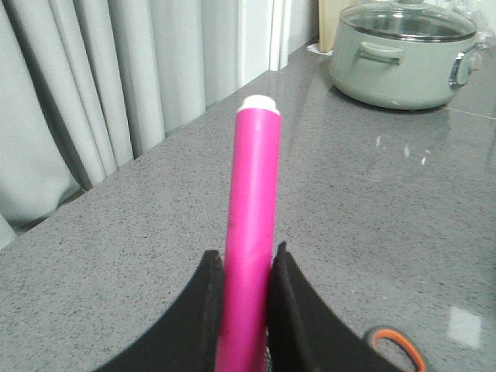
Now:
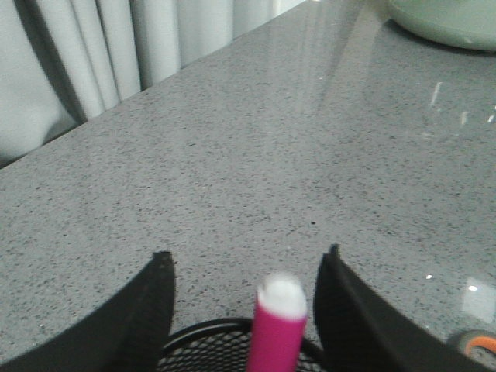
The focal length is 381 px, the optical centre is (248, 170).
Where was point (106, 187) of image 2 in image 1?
[113, 239]
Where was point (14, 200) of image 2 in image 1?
[42, 254]
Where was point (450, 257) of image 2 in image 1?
[369, 275]
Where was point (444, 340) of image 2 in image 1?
[361, 335]
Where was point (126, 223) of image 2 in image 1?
[130, 266]
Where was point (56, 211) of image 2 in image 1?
[76, 260]
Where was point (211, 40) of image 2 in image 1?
[188, 111]
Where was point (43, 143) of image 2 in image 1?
[56, 206]
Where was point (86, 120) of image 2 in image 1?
[91, 185]
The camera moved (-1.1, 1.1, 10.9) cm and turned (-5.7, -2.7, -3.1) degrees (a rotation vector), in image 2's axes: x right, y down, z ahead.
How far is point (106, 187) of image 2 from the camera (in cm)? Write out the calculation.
In image 1: (113, 239)
Lens distortion: small
With the camera's turn undone = (113, 239) rotated by (5.7, 2.7, 3.1) degrees = (132, 193)
Disparity in x = 132 - 106 = 26 px
Pixels from centre = 132 - 248 = -116 px
Depth = (focal length · move right - pixels from centre · move ahead) / disparity = (381 · (-1.1) - (-116) · 10.9) / 26 = (-419.1 - (-1264.4)) / 26 = 845.3 / 26 = 32.5 cm
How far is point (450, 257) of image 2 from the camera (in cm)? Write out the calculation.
In image 1: (369, 275)
Lens distortion: small
With the camera's turn undone = (369, 275) rotated by (5.7, 2.7, 3.1) degrees = (381, 243)
Disparity in x = 381 - 450 = -69 px
Pixels from centre = 381 - 248 = 133 px
Depth = (focal length · move right - pixels from centre · move ahead) / disparity = (381 · (-1.1) - 133 · 10.9) / (-69) = (-419.1 - 1449.7) / (-69) = -1868.8 / (-69) = 27.1 cm
